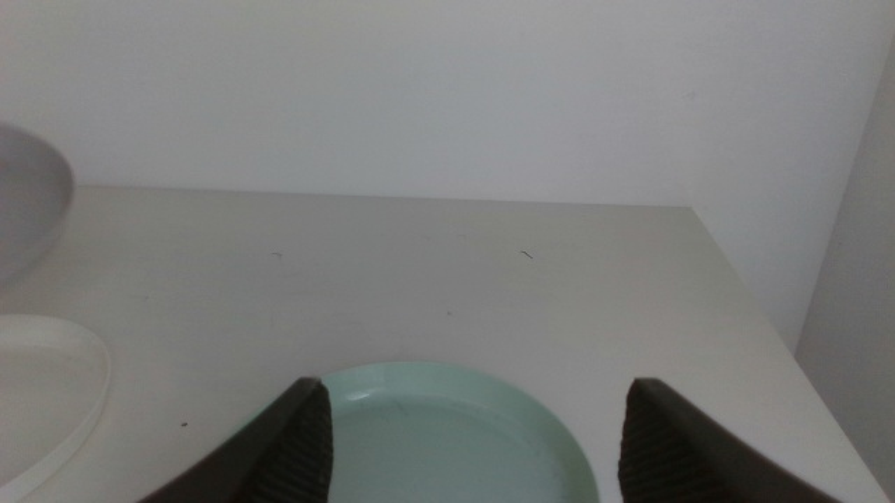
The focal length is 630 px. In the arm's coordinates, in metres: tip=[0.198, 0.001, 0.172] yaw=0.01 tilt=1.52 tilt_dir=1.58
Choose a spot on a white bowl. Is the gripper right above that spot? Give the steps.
White bowl: pixel (49, 384)
Spot straight below the gripper: below the picture
Error right in the picture: about -0.251 m
Error up in the picture: about 0.221 m
Picture right, in the arm's axes = (cos(yaw), sin(yaw)) = (cos(0.01), sin(0.01)) = (1.000, 0.010)
Picture up, in the arm's axes = (-sin(yaw), cos(yaw)) = (-0.010, 1.000)
Move = error right * picture right + error up * picture up = -0.251 * (1.000, 0.010) + 0.221 * (-0.010, 1.000) = (-0.253, 0.218) m
Goal = tip + move = (0.198, 0.001) + (-0.253, 0.218) = (-0.055, 0.219) m
Distance to move = sqrt((-0.253)^2 + 0.218^2) = 0.334 m
Lined up (within 0.02 m)? 0.334 >= 0.02, so no
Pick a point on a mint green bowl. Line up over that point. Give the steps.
Mint green bowl: pixel (448, 440)
Spot straight below the gripper: below the picture
Error right in the picture: about -0.011 m
Error up in the picture: about 0.176 m
Picture right, in the arm's axes = (cos(yaw), sin(yaw)) = (cos(0.01), sin(0.01)) = (1.000, 0.010)
Picture up, in the arm's axes = (-sin(yaw), cos(yaw)) = (-0.010, 1.000)
Move = error right * picture right + error up * picture up = -0.011 * (1.000, 0.010) + 0.176 * (-0.010, 1.000) = (-0.013, 0.176) m
Goal = tip + move = (0.198, 0.001) + (-0.013, 0.176) = (0.185, 0.177) m
Distance to move = sqrt((-0.013)^2 + 0.176^2) = 0.176 m
Lined up already (within 0.02 m)? 0.176 >= 0.02, so no
